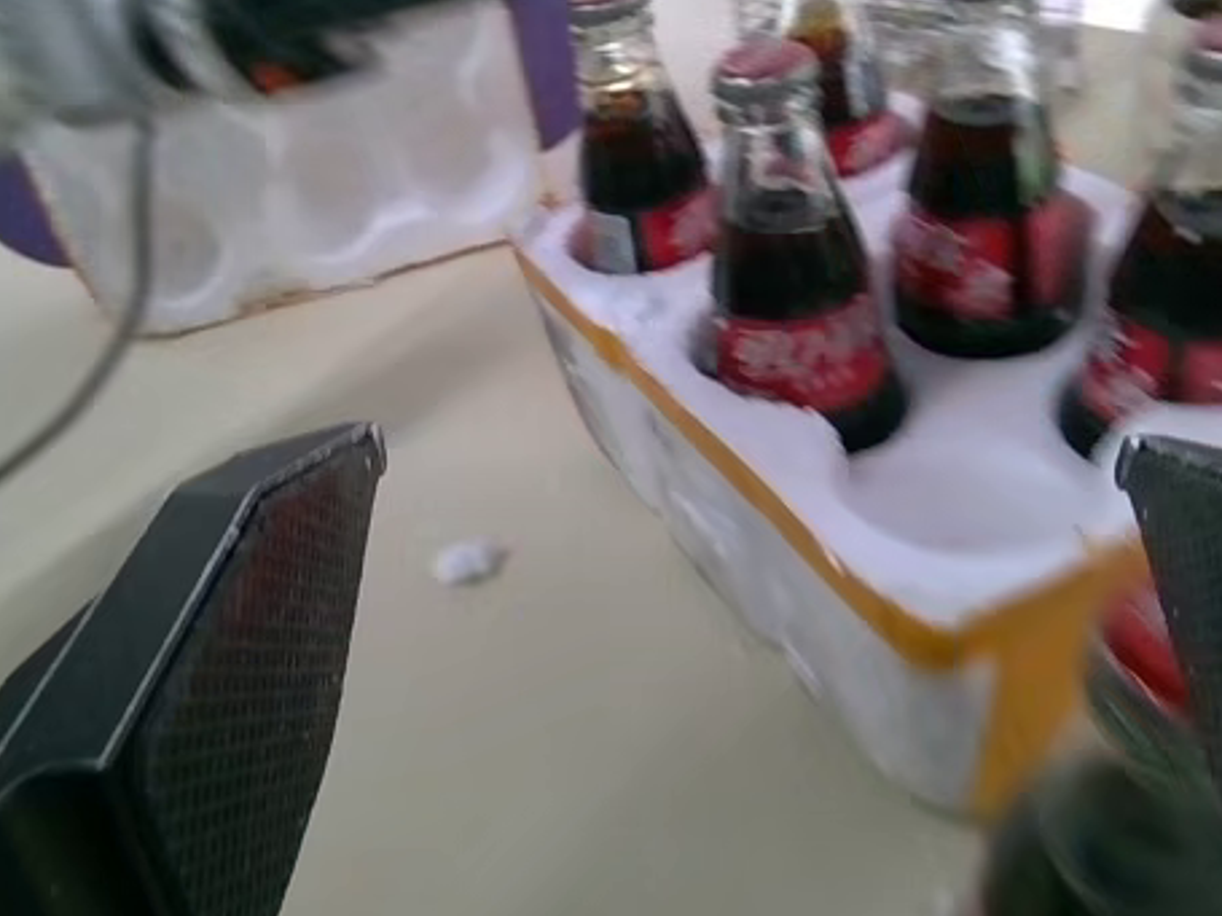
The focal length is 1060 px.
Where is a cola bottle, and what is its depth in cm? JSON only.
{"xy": [799, 331], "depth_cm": 30.1}
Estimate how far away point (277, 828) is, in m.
0.074
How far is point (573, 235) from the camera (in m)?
0.401
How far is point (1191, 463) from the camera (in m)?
0.091
